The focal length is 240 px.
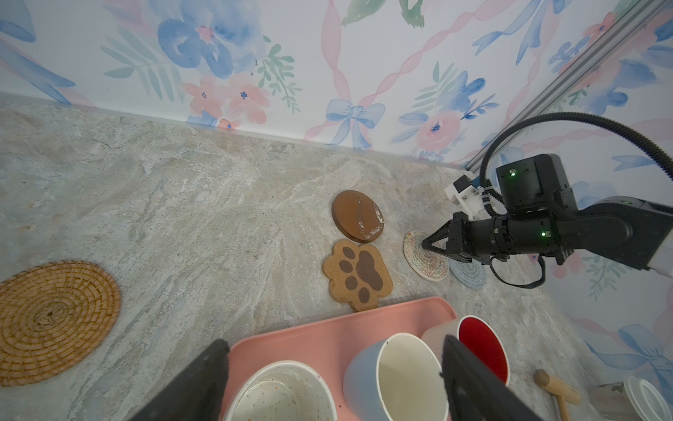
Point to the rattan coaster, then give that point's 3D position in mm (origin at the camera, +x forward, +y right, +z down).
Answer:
[54,321], at (227, -268, 97)

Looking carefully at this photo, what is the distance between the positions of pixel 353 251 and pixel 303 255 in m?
0.087

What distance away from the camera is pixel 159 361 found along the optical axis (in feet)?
0.792

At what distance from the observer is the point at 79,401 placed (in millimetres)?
209

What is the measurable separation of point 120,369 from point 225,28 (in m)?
0.422

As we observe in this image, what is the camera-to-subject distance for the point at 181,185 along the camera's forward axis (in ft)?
1.146

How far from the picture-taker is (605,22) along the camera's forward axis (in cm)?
51.6

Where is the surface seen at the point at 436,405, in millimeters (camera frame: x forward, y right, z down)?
(226, 100, 172)

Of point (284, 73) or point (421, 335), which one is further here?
point (284, 73)

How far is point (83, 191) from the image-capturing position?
0.296 m

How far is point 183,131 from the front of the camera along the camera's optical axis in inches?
15.91

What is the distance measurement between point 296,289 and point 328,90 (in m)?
0.358

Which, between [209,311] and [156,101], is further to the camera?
[156,101]

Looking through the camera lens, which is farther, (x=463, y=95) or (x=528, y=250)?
(x=463, y=95)

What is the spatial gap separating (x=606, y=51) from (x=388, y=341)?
0.794 meters

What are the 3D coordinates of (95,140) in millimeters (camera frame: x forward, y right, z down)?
(337, -339, -100)

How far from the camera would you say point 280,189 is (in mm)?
416

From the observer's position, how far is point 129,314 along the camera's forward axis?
0.827 ft
